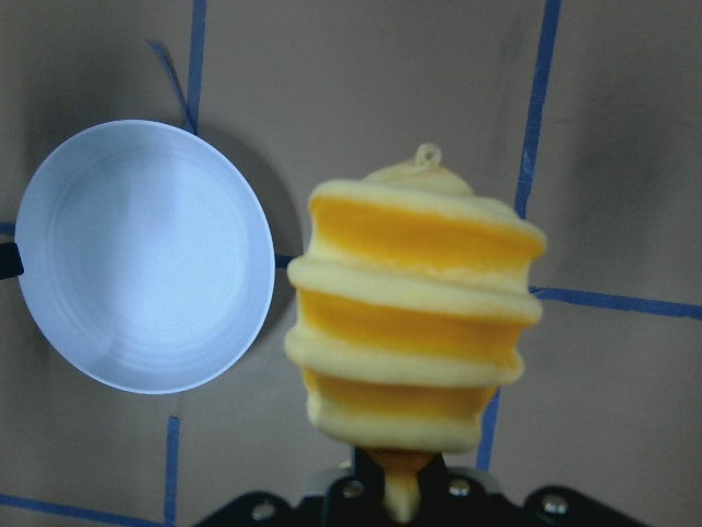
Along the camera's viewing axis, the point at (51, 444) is 17.1 inches out.
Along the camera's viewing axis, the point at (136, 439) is 16.6 inches out.
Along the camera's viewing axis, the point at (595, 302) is 14.3 inches out.
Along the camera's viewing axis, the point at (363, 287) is 4.7 inches out.
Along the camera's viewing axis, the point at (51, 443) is 17.1 inches out.
